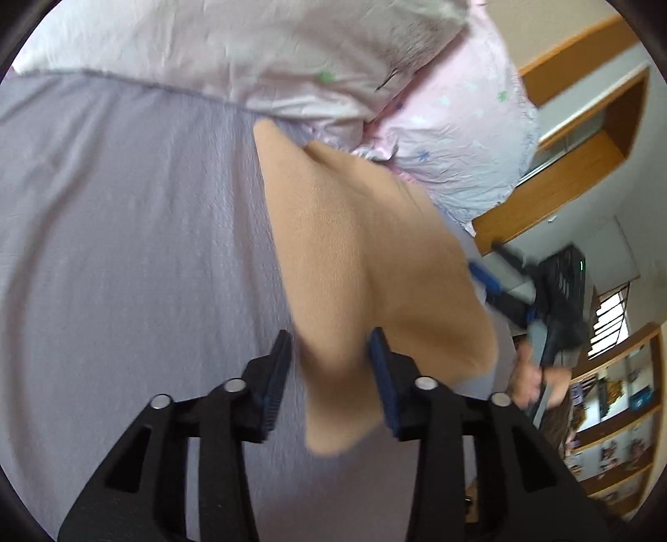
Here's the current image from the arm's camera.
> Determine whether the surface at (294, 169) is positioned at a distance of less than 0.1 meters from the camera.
no
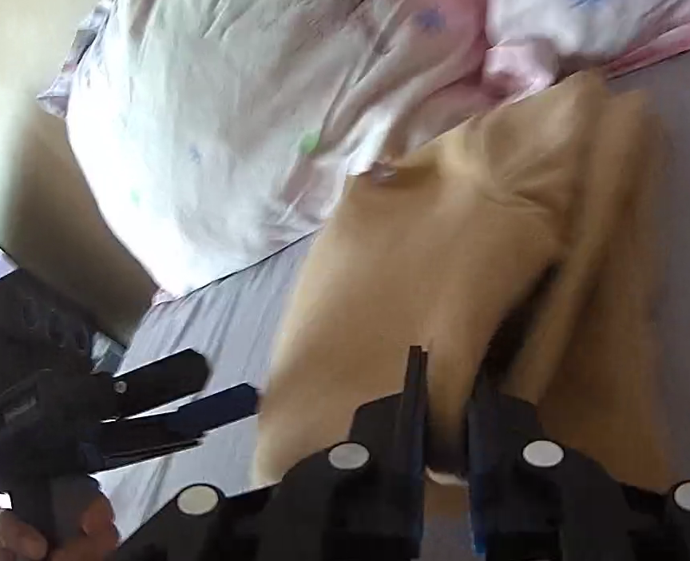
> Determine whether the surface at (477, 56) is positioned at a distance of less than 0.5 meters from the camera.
yes
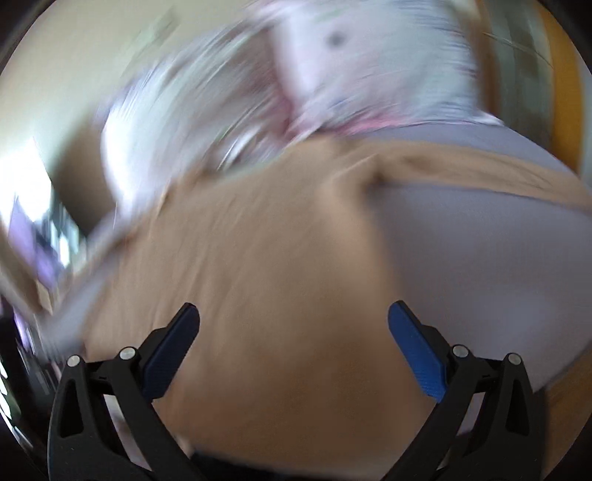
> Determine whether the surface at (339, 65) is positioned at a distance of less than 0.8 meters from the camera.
yes
